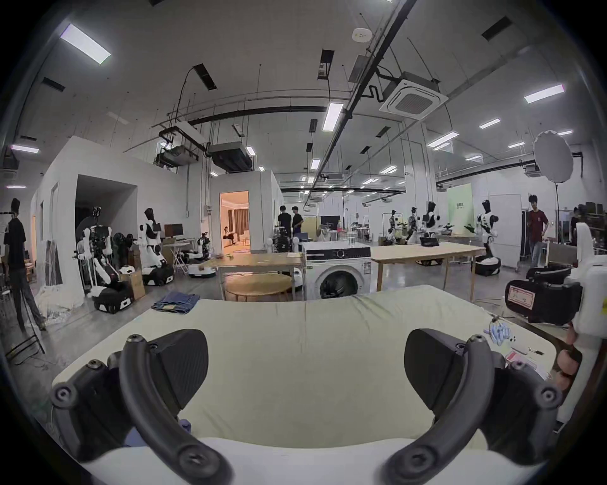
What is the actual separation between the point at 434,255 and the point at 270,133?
25.623ft

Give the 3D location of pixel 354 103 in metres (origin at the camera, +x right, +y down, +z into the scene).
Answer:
(1.080, -2.998, 3.016)

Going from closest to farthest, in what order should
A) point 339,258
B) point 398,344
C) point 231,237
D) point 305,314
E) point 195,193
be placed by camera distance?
point 398,344 → point 305,314 → point 339,258 → point 195,193 → point 231,237

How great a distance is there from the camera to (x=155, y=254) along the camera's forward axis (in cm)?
280.4

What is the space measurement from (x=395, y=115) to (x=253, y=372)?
780.0 cm

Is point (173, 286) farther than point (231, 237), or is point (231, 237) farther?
point (231, 237)

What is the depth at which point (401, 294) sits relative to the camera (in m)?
1.07

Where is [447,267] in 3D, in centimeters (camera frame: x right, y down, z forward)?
(225.9, 39.1, 222.7)

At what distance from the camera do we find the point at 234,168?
18.128 ft

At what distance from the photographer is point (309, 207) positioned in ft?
25.53

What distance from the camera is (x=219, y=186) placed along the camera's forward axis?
600.4cm

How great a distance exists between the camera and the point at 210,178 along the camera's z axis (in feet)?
19.15

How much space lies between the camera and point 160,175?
405.5cm

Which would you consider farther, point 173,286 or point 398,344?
point 173,286

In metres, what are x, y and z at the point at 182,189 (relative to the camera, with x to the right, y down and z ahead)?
(-4.217, -1.859, 5.160)

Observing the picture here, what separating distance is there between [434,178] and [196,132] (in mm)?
7890

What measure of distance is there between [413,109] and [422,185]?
3940mm

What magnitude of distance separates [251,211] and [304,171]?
10.980ft

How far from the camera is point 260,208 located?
6.24 meters

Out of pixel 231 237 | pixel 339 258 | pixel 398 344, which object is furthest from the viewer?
pixel 231 237

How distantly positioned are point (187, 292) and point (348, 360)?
9.820 ft

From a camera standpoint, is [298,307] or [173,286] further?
[173,286]

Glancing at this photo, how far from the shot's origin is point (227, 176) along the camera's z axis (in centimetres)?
600.5
